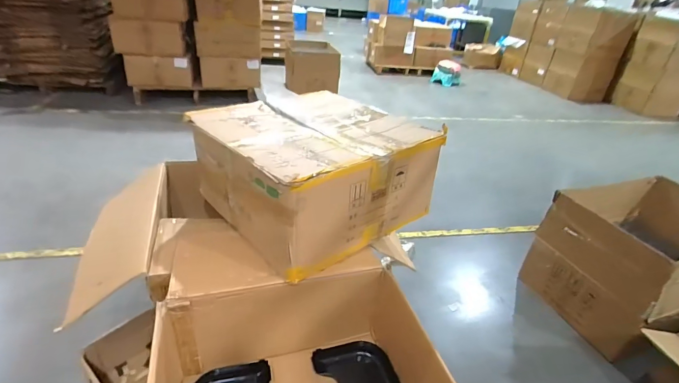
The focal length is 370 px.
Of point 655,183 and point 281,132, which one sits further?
point 655,183

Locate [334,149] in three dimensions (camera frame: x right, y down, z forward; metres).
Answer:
(-0.012, -0.104, 0.912)

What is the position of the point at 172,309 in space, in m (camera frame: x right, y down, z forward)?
(-0.359, 0.252, 0.805)

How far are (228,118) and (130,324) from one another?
76.1 centimetres

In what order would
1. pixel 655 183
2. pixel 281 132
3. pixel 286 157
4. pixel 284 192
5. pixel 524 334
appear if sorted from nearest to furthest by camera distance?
pixel 284 192 → pixel 286 157 → pixel 281 132 → pixel 524 334 → pixel 655 183

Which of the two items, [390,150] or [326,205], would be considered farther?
[390,150]

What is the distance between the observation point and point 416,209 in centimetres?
106.4

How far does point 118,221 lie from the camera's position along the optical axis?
1.060 meters

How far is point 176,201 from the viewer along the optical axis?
1.323 m

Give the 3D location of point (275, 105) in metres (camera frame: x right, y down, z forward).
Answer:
(-0.209, -0.281, 1.201)

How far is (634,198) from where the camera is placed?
69.98 inches

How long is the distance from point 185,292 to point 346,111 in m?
0.691

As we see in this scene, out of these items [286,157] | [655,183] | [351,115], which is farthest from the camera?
[655,183]

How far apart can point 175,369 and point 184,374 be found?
9.0cm

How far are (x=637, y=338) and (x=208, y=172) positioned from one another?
1.551 metres

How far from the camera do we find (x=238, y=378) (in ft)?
2.921

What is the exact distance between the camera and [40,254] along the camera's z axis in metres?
1.643

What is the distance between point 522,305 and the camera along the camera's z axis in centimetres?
149.3

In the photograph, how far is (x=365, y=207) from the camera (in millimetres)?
915

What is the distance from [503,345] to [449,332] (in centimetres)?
18.8

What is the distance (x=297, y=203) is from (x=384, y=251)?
0.477 metres

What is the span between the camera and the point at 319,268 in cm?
92.3

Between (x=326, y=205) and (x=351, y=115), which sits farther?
(x=351, y=115)
